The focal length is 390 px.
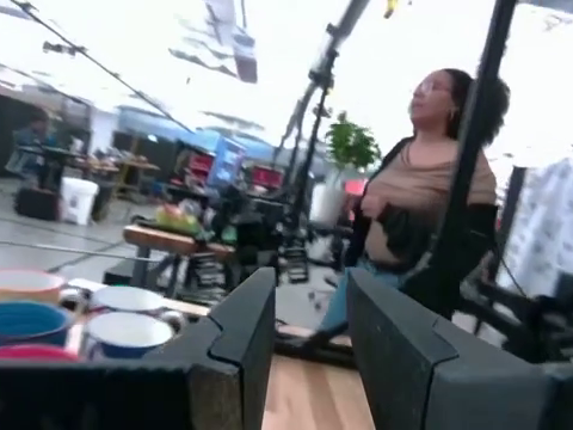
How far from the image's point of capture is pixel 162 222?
2.027m

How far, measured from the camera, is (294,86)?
15.426ft

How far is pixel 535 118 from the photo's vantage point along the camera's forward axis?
117.94 inches

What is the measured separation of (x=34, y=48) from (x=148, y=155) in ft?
6.146

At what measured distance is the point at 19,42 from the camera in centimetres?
465.3

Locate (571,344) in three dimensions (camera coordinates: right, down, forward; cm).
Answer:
(55.6, 25.3, 75.3)

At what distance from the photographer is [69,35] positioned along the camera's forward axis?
471.6cm

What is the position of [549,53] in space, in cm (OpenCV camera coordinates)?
(186.6, -114.7, 274.8)

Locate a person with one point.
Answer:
(421,179)

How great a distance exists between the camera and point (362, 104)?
377.5cm

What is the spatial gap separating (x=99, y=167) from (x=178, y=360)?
17.948 feet

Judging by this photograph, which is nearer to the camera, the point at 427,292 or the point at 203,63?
the point at 427,292

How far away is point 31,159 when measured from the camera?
15.781ft

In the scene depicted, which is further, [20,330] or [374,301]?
[20,330]

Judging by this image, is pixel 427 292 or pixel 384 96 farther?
pixel 384 96

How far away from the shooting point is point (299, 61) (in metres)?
4.257

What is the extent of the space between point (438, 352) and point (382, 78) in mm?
3884

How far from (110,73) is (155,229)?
12.482ft
